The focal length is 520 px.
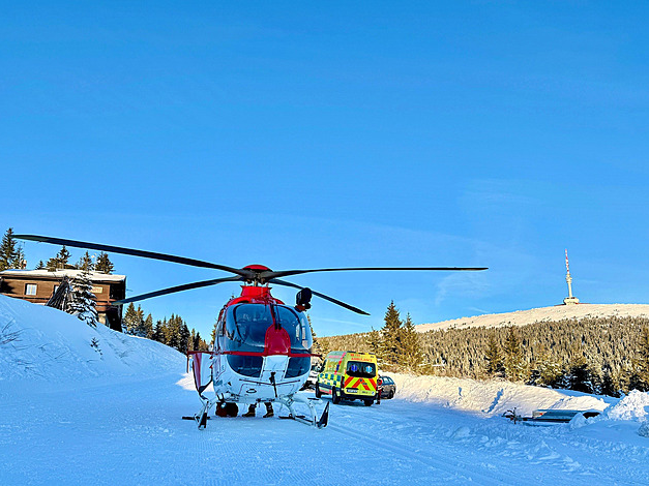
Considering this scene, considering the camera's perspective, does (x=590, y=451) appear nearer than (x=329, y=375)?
Yes

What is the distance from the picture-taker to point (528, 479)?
20.9 ft

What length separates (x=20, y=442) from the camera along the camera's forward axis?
8.35m

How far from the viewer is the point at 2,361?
74.9ft

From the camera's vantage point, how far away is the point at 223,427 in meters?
10.9

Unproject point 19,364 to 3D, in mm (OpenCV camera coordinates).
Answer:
(-13924, 5560, 23667)

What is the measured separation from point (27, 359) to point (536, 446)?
24.2 meters

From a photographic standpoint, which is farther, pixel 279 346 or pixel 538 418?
pixel 538 418

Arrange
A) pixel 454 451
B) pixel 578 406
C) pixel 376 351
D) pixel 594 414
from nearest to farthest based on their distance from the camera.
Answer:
pixel 454 451 < pixel 594 414 < pixel 578 406 < pixel 376 351

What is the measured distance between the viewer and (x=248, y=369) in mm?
10453

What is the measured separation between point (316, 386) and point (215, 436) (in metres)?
14.4

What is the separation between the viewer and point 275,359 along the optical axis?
10.4 metres

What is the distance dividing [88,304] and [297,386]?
1735 inches

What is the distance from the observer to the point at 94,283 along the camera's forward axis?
6287 centimetres

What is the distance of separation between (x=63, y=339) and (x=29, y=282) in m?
31.6

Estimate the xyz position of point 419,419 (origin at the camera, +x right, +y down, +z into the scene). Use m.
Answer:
(2.69, 4.99, 14.63)

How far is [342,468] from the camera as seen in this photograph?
6.81 metres

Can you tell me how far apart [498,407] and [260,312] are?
1389 cm

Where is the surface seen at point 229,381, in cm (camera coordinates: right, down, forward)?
(-196, 286, 1070)

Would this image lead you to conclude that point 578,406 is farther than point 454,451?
Yes

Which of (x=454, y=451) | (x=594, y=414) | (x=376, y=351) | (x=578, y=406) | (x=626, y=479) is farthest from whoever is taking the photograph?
(x=376, y=351)

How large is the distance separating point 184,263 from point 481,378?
29.1 metres

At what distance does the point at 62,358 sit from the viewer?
2871 cm
